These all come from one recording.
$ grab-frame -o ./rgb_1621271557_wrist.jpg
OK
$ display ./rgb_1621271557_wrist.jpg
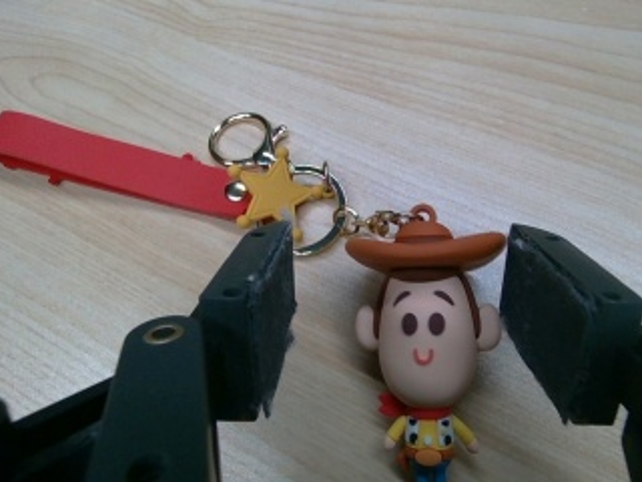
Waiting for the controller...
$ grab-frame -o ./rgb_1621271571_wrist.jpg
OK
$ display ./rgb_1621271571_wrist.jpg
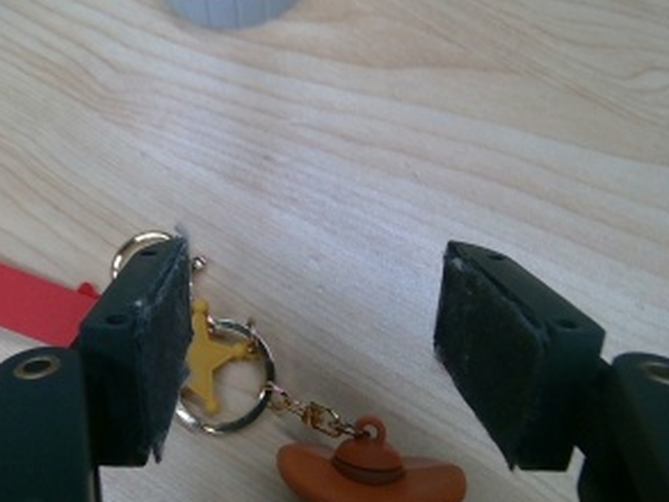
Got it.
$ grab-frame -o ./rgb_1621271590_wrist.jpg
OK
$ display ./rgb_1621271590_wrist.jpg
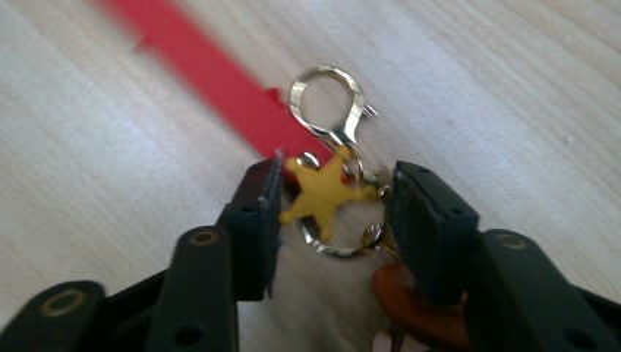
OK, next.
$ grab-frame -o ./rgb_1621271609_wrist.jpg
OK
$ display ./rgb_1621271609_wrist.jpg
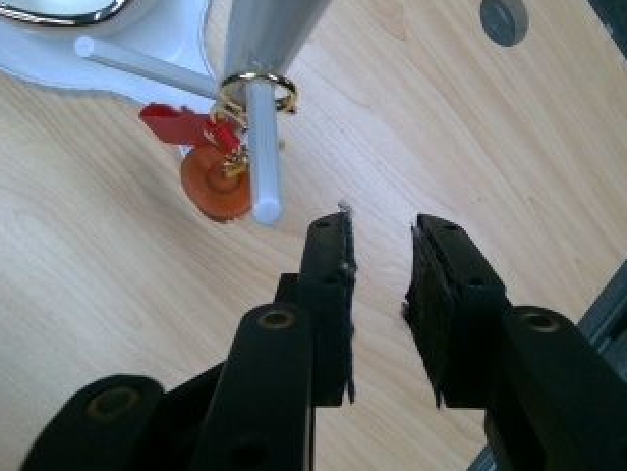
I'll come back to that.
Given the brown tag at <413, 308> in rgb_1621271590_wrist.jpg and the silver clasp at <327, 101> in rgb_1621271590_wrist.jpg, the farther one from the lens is the silver clasp.
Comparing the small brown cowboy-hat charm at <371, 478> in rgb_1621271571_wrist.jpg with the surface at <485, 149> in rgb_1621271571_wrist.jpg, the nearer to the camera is the small brown cowboy-hat charm at <371, 478> in rgb_1621271571_wrist.jpg.
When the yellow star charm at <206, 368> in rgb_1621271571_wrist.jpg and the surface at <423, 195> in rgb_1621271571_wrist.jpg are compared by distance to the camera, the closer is the yellow star charm at <206, 368> in rgb_1621271571_wrist.jpg.
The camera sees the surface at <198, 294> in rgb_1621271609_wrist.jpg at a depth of 31 centimetres.
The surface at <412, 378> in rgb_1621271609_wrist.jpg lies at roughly 36 centimetres from the camera.
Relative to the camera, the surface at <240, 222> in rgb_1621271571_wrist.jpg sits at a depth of 15 centimetres.
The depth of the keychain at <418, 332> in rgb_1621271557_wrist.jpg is 10 centimetres.
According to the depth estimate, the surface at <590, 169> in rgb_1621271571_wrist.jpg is 17 centimetres from the camera.
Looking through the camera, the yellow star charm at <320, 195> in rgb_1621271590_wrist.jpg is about 11 centimetres away.
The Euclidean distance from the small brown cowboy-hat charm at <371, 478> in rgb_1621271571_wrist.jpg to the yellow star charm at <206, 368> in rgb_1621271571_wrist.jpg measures 5 centimetres.
